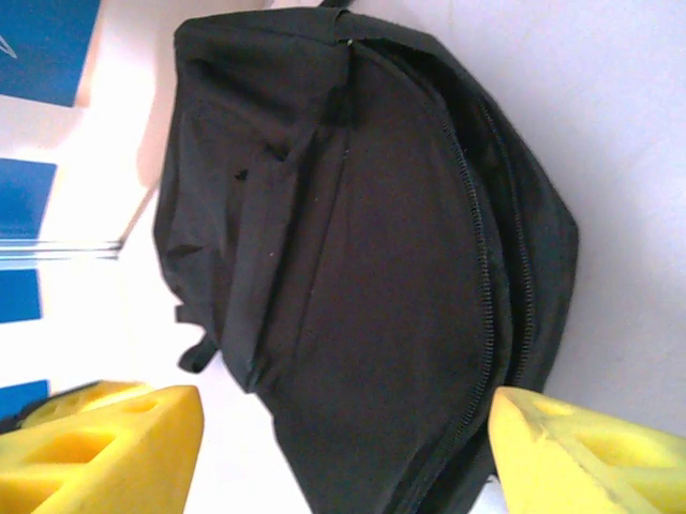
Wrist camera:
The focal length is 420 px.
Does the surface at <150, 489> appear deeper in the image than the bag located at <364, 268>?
No
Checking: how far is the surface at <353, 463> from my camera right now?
240 mm
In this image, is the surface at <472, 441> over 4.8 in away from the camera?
Yes
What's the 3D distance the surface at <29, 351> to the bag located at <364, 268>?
739 mm
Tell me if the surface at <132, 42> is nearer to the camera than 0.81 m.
Yes
